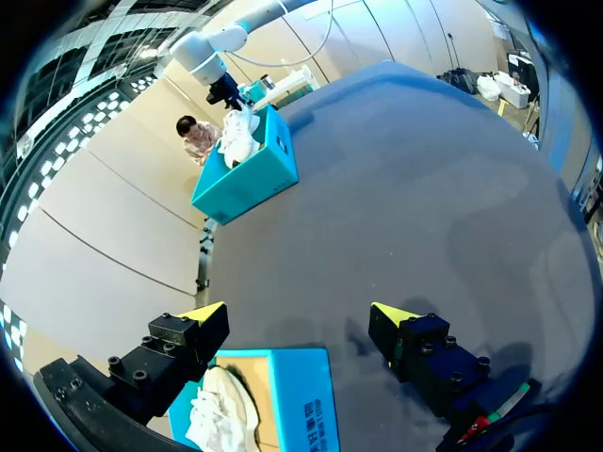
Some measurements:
(1) Give an estimate of the distance between the spot at (x=380, y=176) and the spot at (x=415, y=124). I need it in centimeters. Roughly is fine. Number only.
Solution: 21
(2) Is the separation between the spot at (x=186, y=302) and the camera under 300 cm? Return a boolean.
Solution: True
(3) Find the distance between the spot at (x=380, y=176) and the camera. I need it in centimeters. Roughly is fine. Number only.
Solution: 40
(4) Depth check: which is nearer the camera, the spot at (x=170, y=146) or the spot at (x=244, y=337)?
Solution: spot at (x=244, y=337)
(5) Does the spot at (x=415, y=124) appear closer to the camera than the spot at (x=380, y=328) in this picture? Return a boolean.
Solution: False
